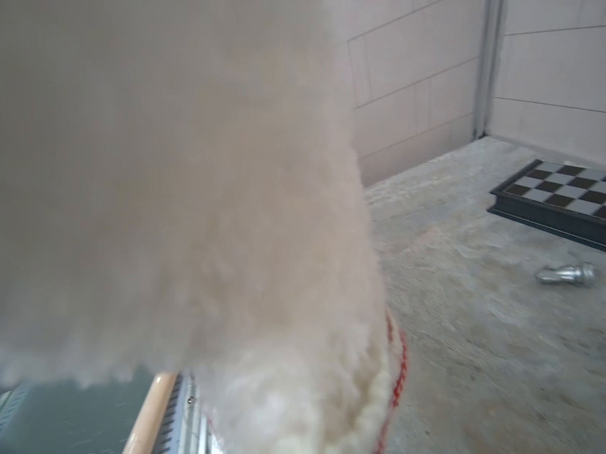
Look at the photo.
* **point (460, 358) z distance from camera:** 0.321 m
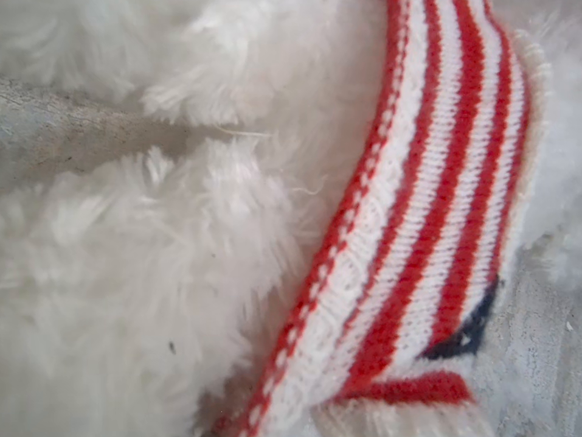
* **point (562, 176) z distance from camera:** 0.162 m
